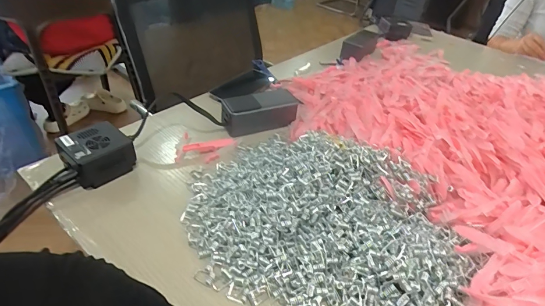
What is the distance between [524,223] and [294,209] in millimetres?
269

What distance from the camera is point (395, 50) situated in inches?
34.80

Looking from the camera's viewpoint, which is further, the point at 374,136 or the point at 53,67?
the point at 53,67

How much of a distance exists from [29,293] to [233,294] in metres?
0.179

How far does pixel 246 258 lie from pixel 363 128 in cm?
28.8

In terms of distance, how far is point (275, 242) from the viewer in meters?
0.402

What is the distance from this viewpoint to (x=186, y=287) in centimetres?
36.5

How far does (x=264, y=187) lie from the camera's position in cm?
45.1

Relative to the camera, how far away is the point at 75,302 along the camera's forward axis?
28.3 cm

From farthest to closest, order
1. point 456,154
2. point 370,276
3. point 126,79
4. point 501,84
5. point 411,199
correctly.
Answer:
point 126,79, point 501,84, point 456,154, point 411,199, point 370,276

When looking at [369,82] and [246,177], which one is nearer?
[246,177]

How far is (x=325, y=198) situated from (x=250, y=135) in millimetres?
194

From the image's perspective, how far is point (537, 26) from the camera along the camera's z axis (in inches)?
42.24

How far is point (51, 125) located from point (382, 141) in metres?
1.546

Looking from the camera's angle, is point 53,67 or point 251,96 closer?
point 251,96

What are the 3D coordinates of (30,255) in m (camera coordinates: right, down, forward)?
(-0.213, 0.090, 0.302)

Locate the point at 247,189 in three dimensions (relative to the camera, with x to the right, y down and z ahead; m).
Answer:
(-0.033, 0.048, 0.453)

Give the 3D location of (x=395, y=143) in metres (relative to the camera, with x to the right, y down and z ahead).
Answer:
(0.195, -0.014, 0.543)

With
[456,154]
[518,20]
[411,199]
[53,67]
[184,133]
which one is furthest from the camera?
[53,67]

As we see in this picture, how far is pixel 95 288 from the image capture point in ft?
0.995

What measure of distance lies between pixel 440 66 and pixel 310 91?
1.183 ft

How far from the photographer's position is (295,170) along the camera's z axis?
461 mm

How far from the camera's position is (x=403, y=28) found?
971 millimetres
